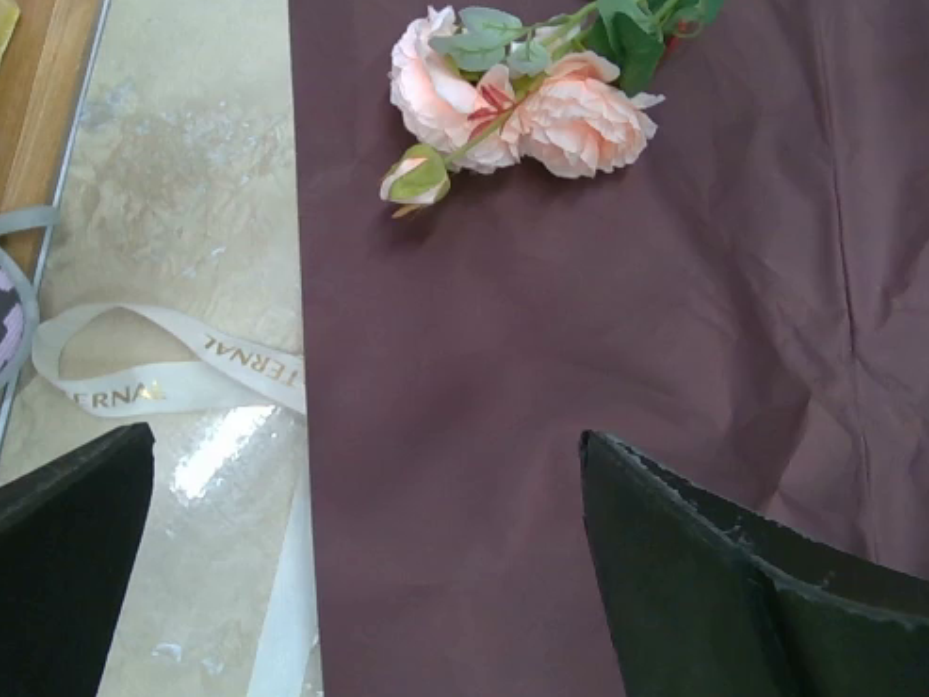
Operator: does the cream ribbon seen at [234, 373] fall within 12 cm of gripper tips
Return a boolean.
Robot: False
